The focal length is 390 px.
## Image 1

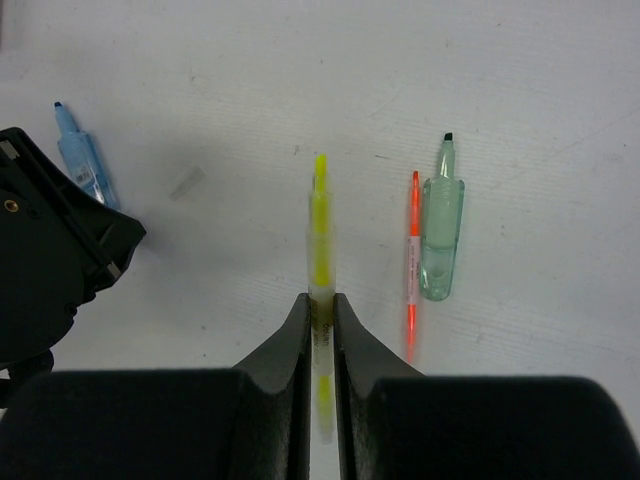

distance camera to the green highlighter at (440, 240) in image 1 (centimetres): 26.5
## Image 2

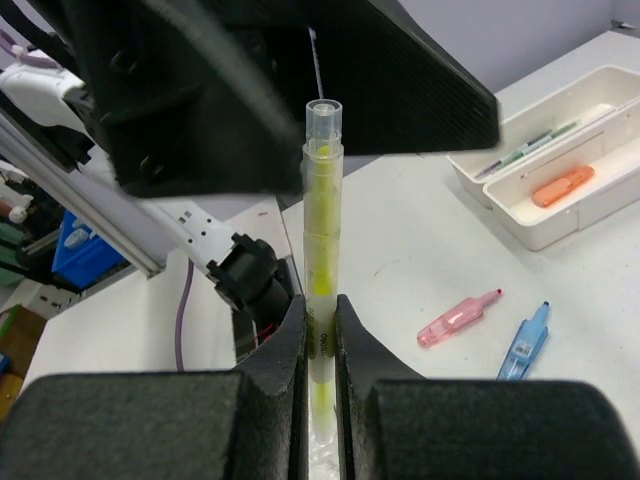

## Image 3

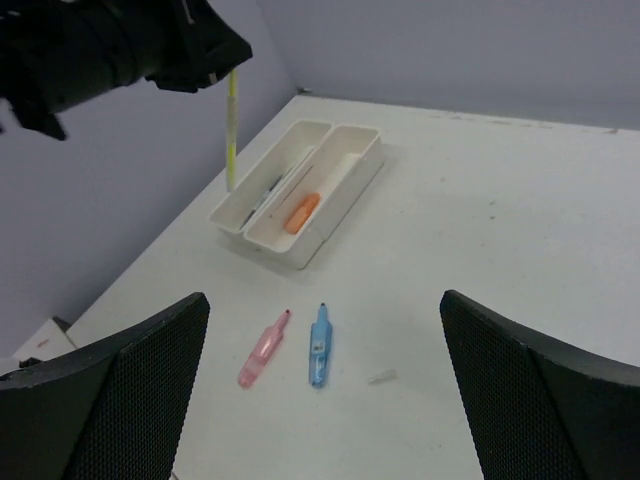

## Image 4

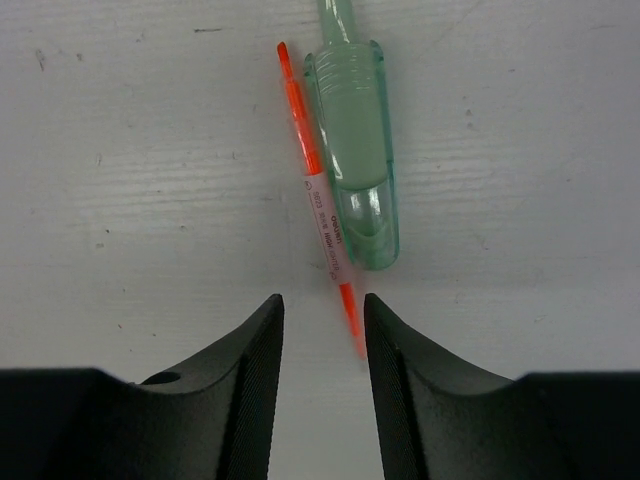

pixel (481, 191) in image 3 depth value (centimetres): 56.6
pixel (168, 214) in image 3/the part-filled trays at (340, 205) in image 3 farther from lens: pixel (168, 214) in image 3
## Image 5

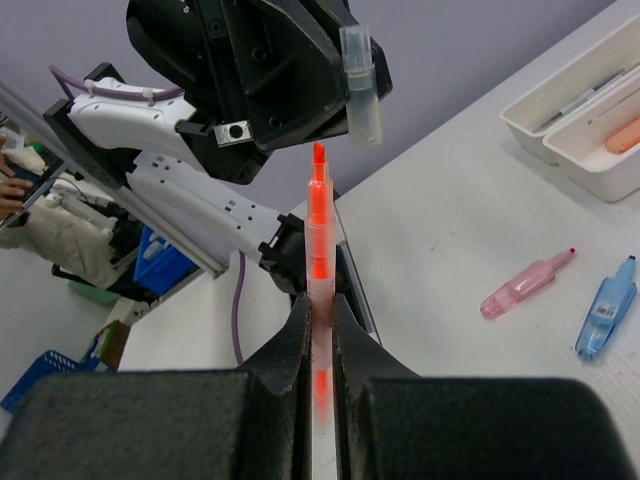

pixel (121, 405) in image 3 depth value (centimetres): 8.8
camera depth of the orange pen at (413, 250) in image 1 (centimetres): 27.5
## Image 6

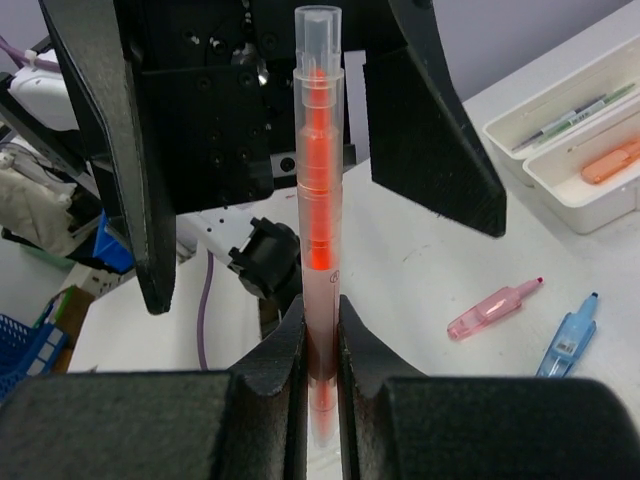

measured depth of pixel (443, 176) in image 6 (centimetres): 11.1
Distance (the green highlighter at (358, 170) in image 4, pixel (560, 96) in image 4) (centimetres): 7.7
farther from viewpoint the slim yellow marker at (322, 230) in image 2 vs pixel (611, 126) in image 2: pixel (611, 126) in image 2
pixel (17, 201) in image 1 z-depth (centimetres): 19.2
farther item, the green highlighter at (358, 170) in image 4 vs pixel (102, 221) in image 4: pixel (102, 221) in image 4
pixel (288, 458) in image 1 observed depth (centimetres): 6.0
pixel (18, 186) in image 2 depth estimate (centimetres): 125.5
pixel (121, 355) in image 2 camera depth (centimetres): 69.2
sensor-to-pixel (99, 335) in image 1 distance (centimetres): 34.1
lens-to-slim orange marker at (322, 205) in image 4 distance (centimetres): 15.4
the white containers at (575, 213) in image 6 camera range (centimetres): 40.3
